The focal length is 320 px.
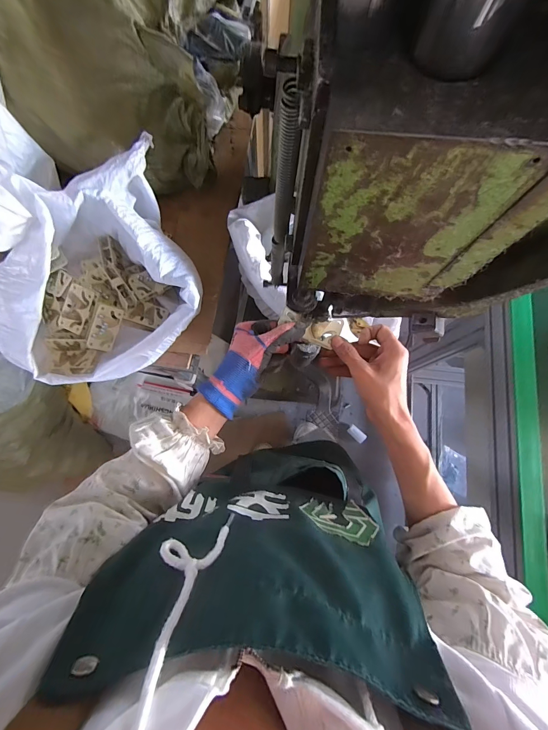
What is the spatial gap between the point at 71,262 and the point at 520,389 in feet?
2.826

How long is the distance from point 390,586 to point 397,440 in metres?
0.145

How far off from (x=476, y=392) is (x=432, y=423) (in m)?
0.603

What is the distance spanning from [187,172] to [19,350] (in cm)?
42.6

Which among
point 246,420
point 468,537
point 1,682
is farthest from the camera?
point 246,420

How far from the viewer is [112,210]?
1.547ft

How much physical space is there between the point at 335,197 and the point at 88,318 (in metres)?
0.535

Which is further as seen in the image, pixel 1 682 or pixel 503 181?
pixel 1 682

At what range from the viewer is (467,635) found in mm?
260

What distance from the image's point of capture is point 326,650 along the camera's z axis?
164mm

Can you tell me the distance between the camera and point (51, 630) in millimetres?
188

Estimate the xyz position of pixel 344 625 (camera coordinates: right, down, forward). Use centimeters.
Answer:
(4.3, 15.9, 19.5)

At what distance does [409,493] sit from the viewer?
1.165 feet

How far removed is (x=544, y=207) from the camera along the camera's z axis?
12.9cm

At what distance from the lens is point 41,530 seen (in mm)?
303

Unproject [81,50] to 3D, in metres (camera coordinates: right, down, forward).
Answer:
(-0.308, -0.505, 0.509)

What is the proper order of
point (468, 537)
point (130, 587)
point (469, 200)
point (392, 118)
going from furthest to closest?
point (468, 537) → point (130, 587) → point (469, 200) → point (392, 118)

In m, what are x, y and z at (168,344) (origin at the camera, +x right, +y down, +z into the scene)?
(-0.179, -0.036, 0.539)

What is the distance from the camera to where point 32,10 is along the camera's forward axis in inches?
19.43

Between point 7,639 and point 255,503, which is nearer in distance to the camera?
point 7,639

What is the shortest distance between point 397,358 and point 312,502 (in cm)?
18.7

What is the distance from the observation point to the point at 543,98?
0.343ft

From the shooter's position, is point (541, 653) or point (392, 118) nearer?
point (392, 118)
